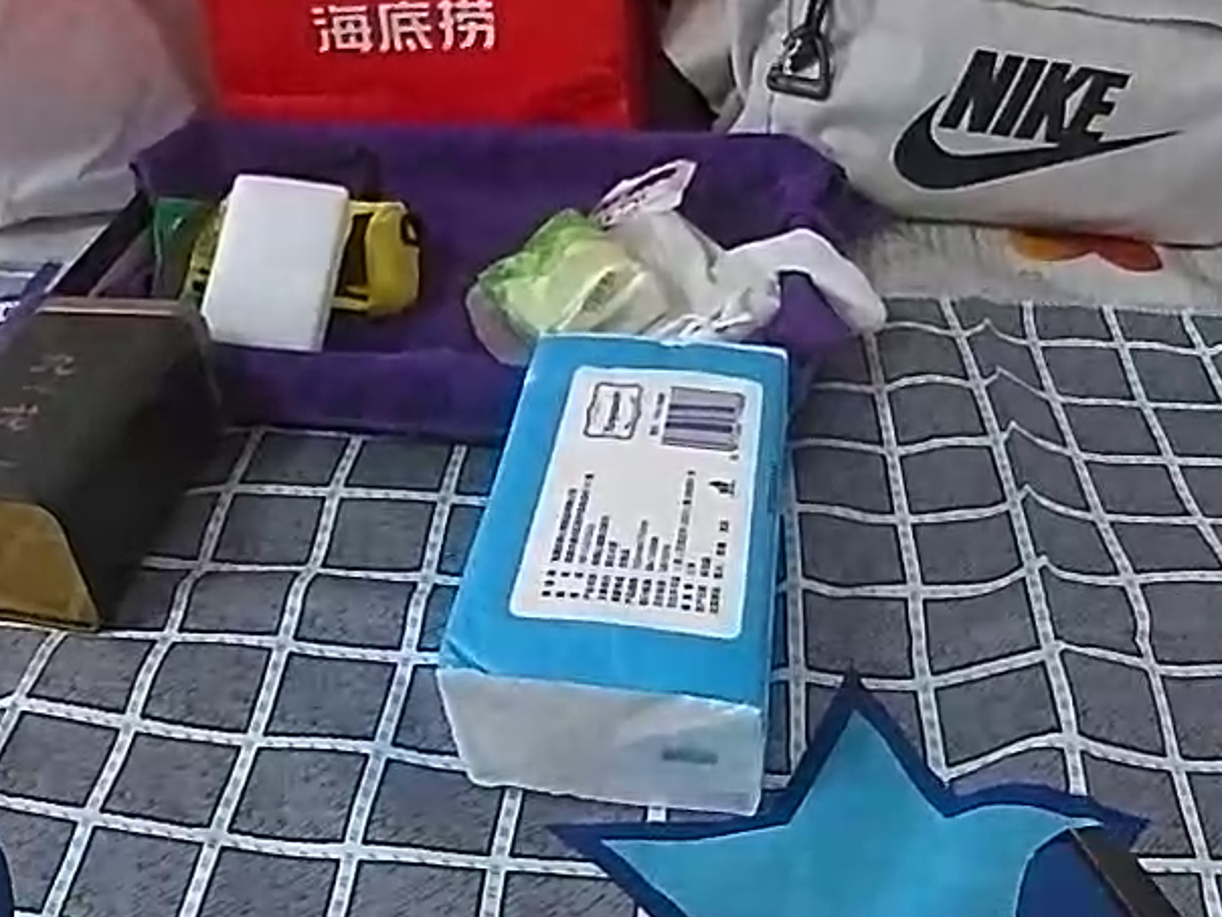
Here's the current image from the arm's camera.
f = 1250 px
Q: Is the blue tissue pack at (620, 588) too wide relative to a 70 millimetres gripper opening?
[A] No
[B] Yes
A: B
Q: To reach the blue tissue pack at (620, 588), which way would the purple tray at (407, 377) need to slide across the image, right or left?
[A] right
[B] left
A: A
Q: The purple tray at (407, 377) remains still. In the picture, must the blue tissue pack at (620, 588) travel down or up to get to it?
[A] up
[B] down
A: A
